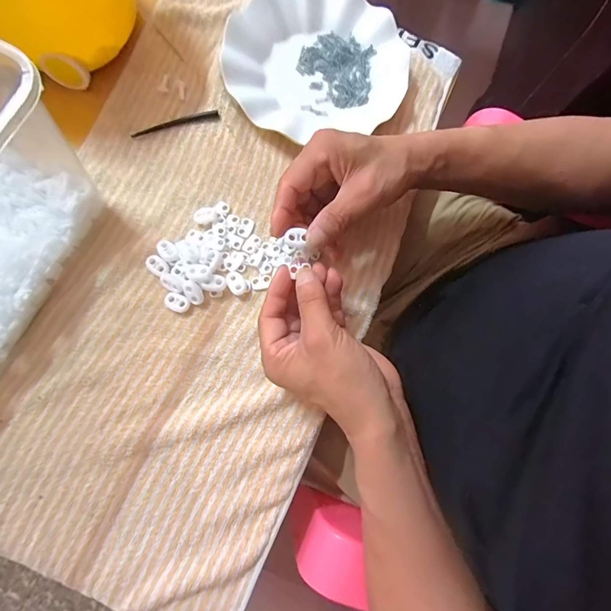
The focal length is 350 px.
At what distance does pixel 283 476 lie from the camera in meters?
0.294

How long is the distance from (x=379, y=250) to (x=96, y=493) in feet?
1.051

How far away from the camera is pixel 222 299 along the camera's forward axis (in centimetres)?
32.0

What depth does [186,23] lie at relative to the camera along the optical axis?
370mm

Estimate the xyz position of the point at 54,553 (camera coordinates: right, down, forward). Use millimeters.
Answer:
(-196, 193, 275)

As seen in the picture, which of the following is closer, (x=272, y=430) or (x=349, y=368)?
(x=349, y=368)

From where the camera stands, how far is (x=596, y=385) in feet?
0.684

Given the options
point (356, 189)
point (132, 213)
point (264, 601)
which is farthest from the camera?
point (264, 601)

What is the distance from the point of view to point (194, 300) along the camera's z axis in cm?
31.2

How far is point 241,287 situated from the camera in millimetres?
317

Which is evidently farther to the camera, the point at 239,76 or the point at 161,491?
the point at 239,76

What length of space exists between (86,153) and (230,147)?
137 millimetres

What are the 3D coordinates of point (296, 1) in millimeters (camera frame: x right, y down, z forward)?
(-9, -317, 367)

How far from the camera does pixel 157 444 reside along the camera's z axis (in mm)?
292

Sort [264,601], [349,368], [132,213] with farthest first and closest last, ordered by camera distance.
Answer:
[264,601]
[132,213]
[349,368]

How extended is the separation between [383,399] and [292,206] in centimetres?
15.8

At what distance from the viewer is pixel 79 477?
0.935ft

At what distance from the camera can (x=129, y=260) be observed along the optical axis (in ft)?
1.041

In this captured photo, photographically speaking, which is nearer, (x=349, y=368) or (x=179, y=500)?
(x=349, y=368)

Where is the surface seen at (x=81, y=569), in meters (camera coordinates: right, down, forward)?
(-0.174, 0.205, 0.273)

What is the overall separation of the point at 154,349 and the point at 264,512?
164mm

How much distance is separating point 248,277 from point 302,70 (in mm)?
230

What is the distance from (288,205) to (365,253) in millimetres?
99
